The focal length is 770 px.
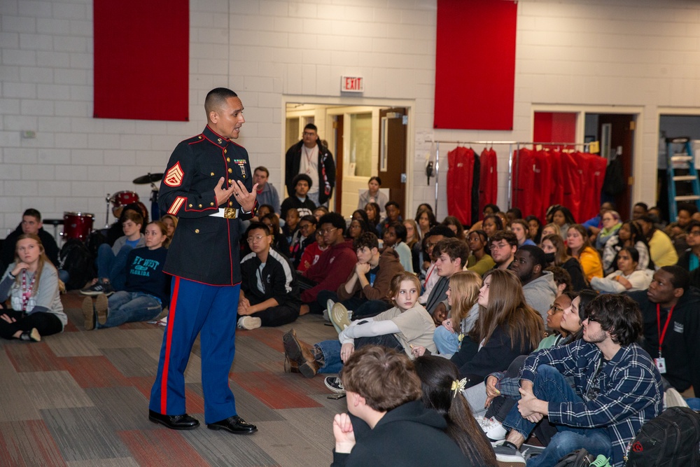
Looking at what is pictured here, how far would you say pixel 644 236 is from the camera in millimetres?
8250

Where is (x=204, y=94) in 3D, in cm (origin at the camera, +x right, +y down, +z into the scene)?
(-191, -183, 1018)

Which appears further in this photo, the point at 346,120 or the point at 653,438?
the point at 346,120

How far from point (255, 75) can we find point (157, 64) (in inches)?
50.5

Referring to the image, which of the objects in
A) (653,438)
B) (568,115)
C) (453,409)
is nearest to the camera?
(453,409)

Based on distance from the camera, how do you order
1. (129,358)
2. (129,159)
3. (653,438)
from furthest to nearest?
1. (129,159)
2. (129,358)
3. (653,438)

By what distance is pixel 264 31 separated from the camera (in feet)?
33.8

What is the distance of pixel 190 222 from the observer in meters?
3.79

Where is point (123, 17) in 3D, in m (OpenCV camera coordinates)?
(-2.86, -2.73, 9.75)

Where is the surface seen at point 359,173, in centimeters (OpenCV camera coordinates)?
(16, -101, 1291)

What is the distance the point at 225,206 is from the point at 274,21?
7.07 metres

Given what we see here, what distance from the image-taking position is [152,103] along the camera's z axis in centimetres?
998

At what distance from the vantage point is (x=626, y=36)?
38.0 feet

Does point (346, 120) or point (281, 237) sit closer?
point (281, 237)

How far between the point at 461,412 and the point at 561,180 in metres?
9.09

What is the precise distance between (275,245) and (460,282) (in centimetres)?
394

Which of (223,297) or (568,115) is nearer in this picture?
(223,297)

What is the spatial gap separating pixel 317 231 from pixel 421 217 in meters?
1.99

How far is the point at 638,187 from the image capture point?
11.7m

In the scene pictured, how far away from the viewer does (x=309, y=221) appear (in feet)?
28.7

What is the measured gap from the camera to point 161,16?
9875mm

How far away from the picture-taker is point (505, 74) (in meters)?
11.2

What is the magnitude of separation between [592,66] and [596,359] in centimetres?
888
